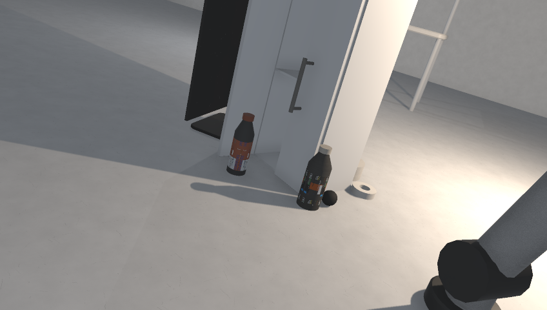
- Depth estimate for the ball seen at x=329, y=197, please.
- 38.7 inches or so.
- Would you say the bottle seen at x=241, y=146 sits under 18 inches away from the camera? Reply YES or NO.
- NO
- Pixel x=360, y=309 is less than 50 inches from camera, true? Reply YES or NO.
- YES
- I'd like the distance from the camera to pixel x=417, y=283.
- Close to 31.2 inches.
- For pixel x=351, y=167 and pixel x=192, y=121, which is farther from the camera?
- My answer is pixel x=192, y=121.
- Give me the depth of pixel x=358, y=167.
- That's 46.1 inches.
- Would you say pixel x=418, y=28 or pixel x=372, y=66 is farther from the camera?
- Pixel x=418, y=28 is the more distant one.
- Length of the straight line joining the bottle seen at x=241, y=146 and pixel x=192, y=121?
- ~14.8 inches
